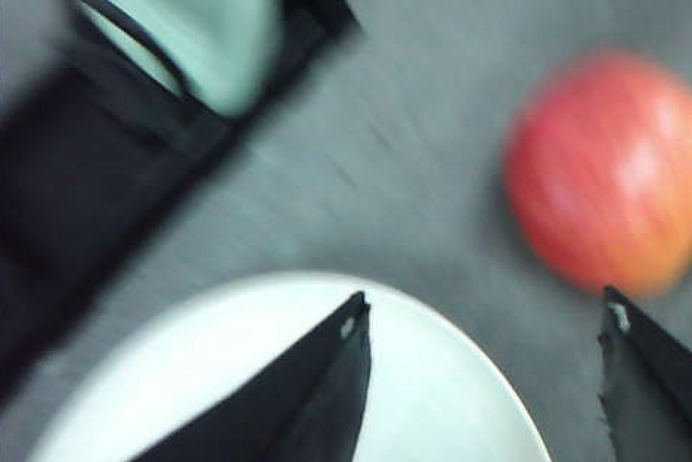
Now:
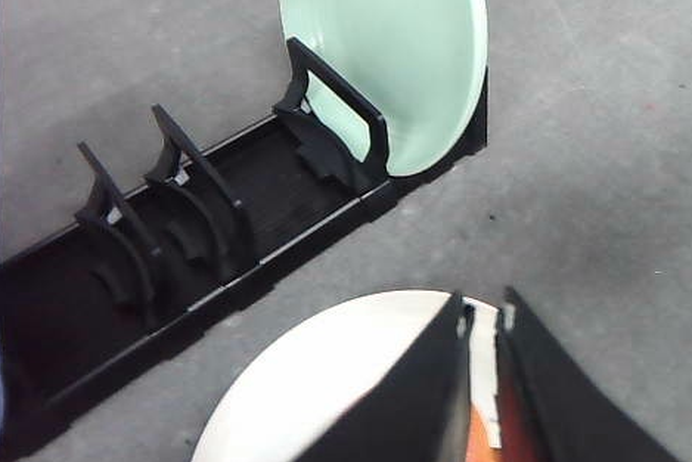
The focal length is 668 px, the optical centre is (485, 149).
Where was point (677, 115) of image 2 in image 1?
out of view
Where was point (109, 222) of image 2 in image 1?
out of view
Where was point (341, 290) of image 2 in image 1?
[181, 279]
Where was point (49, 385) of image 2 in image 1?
out of view
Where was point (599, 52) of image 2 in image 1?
out of view
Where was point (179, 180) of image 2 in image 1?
out of view
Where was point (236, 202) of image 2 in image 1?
out of view
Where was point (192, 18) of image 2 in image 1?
out of view
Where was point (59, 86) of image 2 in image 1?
out of view
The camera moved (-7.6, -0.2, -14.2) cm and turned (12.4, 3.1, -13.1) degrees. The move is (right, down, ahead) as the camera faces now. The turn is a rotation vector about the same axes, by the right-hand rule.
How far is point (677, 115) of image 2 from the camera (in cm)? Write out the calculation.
In image 1: out of view, so can't triangulate
Estimated depth ≈ 50.6 cm
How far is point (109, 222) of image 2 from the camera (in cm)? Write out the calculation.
In image 1: out of view, so can't triangulate
Estimated depth ≈ 41.1 cm
